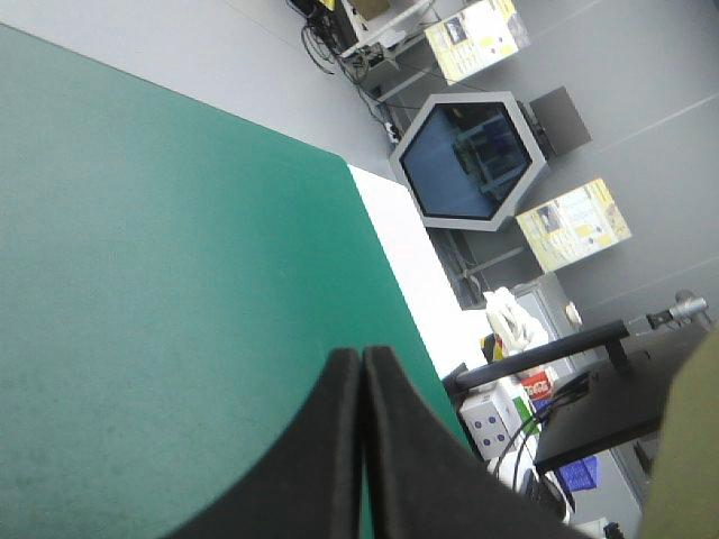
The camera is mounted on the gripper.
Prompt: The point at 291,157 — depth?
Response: approx. 77.2 cm

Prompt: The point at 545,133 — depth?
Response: approx. 411.9 cm

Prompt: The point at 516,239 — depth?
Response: approx. 421.7 cm

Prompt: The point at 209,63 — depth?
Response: approx. 262.7 cm

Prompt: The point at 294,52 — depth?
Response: approx. 369.5 cm

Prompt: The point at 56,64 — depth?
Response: approx. 45.9 cm

